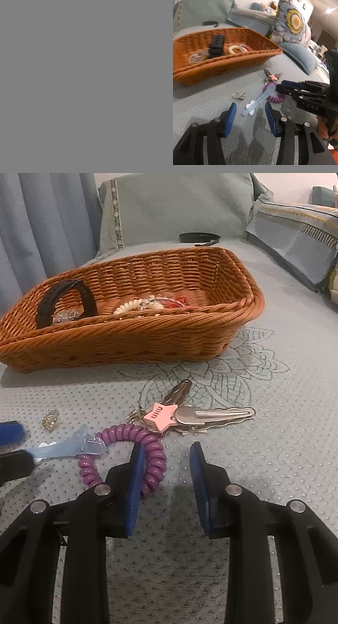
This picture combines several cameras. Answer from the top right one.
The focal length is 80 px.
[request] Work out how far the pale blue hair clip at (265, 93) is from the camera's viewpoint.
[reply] Approx. 15.8cm.
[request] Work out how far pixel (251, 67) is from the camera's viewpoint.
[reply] Approx. 21.5cm.
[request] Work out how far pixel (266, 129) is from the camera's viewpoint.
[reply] Approx. 11.8cm.
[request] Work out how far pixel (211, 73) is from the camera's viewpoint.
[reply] Approx. 13.5cm.
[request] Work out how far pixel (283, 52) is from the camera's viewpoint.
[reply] Approx. 43.8cm.
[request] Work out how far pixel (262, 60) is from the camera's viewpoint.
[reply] Approx. 21.4cm.
